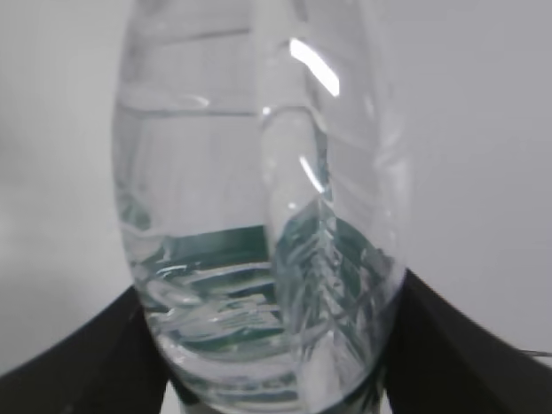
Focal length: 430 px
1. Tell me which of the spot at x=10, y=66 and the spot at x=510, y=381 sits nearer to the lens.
spot at x=510, y=381
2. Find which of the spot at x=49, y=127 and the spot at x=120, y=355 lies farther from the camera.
spot at x=49, y=127
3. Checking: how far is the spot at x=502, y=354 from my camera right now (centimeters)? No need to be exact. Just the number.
7
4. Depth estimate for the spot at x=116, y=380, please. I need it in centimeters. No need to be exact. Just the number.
7
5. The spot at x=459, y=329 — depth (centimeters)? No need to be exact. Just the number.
8
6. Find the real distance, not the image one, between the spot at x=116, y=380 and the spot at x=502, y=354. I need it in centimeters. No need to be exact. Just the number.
6
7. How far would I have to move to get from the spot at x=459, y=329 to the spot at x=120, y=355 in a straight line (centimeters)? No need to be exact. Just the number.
6
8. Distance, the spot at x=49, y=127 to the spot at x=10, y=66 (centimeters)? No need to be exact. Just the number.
3
